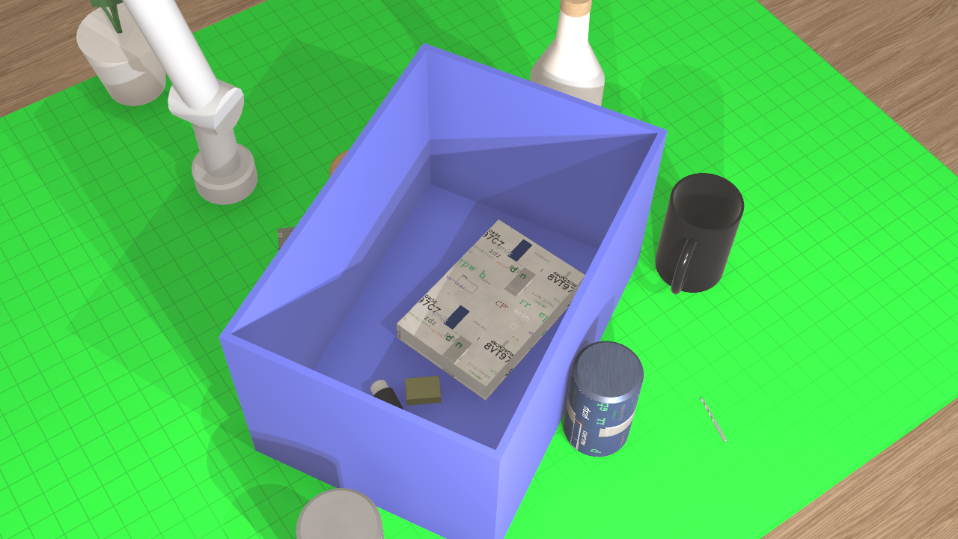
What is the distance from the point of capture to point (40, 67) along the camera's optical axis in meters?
2.600

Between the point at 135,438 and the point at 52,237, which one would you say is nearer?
the point at 135,438

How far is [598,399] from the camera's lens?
1.086 meters

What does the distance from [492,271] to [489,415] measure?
159mm

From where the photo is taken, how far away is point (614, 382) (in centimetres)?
109.2

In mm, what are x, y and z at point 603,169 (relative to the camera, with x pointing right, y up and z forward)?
(126, 101, 1210)

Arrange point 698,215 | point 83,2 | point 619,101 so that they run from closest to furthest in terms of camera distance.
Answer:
point 698,215
point 619,101
point 83,2

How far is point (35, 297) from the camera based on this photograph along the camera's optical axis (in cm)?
127.9

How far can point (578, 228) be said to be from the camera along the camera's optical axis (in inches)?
51.49

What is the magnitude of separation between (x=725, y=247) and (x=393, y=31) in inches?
20.99

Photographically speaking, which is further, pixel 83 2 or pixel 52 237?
pixel 83 2

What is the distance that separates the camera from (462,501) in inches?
41.03

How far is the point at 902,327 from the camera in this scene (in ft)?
4.178

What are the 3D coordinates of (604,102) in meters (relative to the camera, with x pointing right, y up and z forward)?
(0.152, 0.203, 1.446)

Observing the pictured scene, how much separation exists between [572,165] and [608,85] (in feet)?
0.885

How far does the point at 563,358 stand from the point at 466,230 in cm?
31.3

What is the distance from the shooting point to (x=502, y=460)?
0.951m
